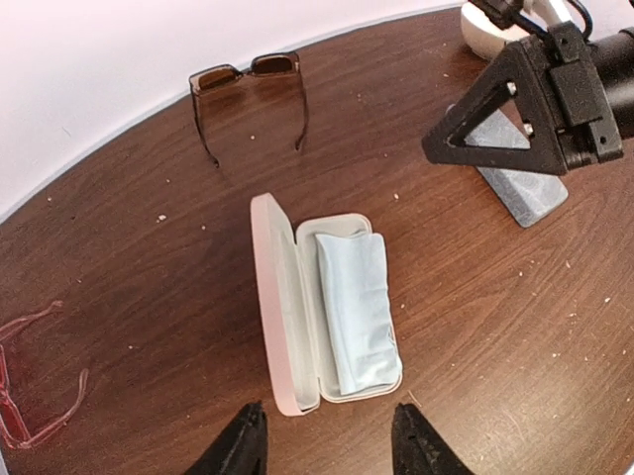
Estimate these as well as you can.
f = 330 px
To grasp the light-blue cloth @ (353, 262), the gripper must open about 5.2 cm.
The light-blue cloth @ (353, 262) and the pinkish case @ (289, 327) sit about 10.2 cm from each other.
Looking at the pinkish case @ (289, 327) and the light-blue cloth @ (353, 262), the one further back is the light-blue cloth.
